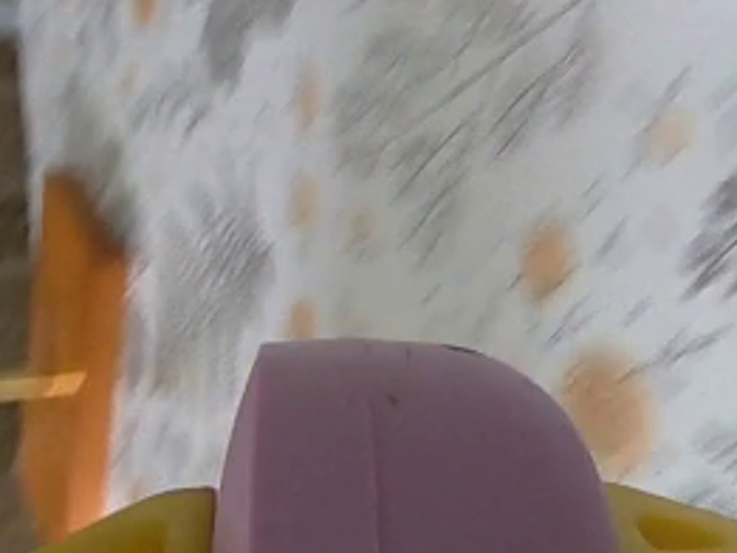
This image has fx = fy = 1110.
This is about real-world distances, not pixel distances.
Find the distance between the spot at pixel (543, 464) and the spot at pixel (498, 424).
approx. 0.5 cm
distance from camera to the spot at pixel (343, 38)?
approx. 34.3 cm
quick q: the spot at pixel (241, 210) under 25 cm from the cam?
nope
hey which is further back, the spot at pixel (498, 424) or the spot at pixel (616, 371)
the spot at pixel (616, 371)
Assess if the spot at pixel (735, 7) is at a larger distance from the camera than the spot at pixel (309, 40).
nope
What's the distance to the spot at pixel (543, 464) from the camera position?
approx. 8.5 cm
